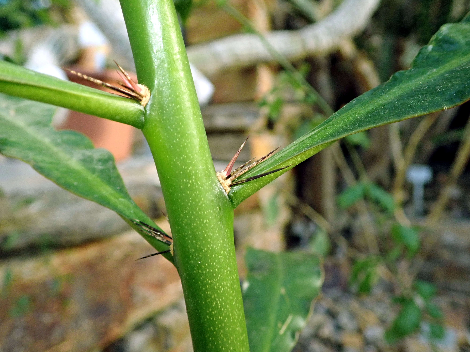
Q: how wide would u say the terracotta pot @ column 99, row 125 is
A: 13.4 cm.
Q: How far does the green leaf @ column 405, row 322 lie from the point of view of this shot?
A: 44.5 cm.
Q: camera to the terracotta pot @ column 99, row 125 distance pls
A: 51.1 cm.
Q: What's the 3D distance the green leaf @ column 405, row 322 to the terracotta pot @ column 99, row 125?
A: 44.7 cm.
